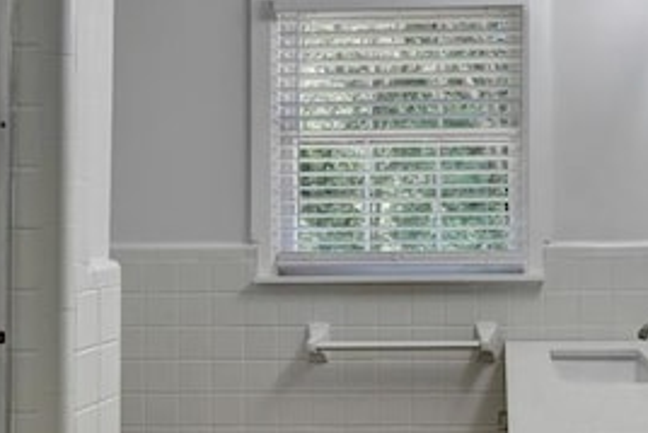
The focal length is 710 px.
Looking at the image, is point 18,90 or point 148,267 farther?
point 148,267

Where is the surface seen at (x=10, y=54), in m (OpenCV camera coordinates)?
(-0.51, -0.28, 1.37)

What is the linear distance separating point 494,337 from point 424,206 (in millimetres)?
489

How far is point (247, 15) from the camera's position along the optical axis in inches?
97.7

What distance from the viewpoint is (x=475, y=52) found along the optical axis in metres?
2.32

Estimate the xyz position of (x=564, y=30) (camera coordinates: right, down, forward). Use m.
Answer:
(0.80, -0.62, 2.24)

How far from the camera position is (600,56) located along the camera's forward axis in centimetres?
222

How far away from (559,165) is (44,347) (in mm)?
1583

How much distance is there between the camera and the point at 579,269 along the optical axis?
2.23 m

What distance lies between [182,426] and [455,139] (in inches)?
51.5

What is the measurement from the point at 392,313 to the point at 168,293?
75 centimetres

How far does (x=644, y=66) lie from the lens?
2186 mm

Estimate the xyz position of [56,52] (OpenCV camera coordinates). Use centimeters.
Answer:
(-43, -28, 135)

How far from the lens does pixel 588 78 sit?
2.23 m

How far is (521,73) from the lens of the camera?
2.28 meters

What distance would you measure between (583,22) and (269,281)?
4.42ft

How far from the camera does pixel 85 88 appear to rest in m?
1.40

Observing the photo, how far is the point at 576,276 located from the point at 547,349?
276 mm

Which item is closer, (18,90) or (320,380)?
(18,90)

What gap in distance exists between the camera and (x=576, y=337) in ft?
7.31

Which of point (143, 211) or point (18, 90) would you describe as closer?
point (18, 90)
